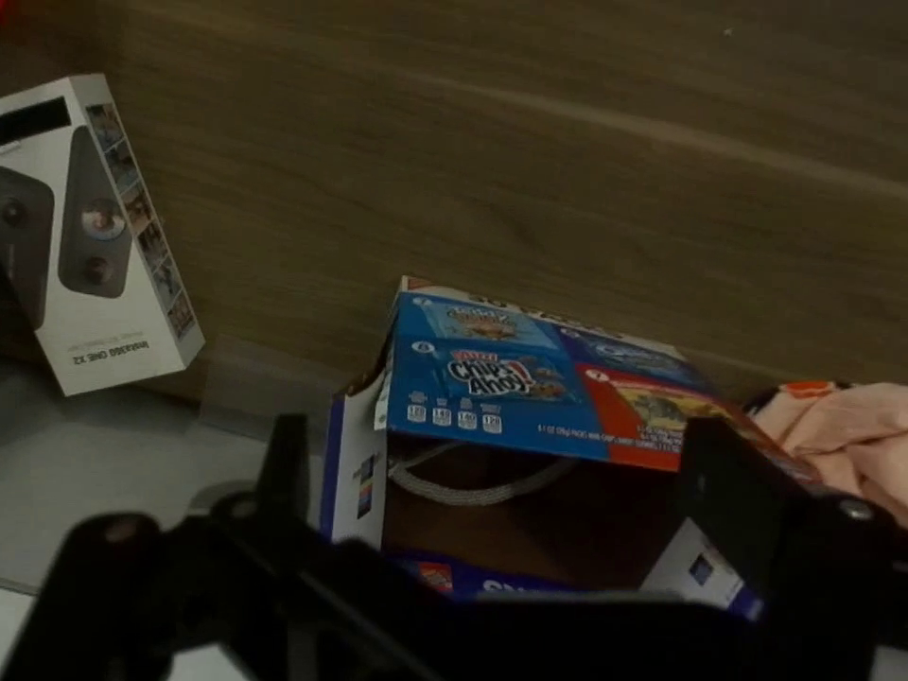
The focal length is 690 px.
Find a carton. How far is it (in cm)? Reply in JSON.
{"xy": [65, 247], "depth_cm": 54.3}
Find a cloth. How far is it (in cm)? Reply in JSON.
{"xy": [882, 445], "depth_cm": 59.8}
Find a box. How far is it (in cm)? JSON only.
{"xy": [499, 368], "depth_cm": 44.3}
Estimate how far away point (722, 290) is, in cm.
57.0
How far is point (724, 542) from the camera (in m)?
0.14
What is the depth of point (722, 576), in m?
0.44
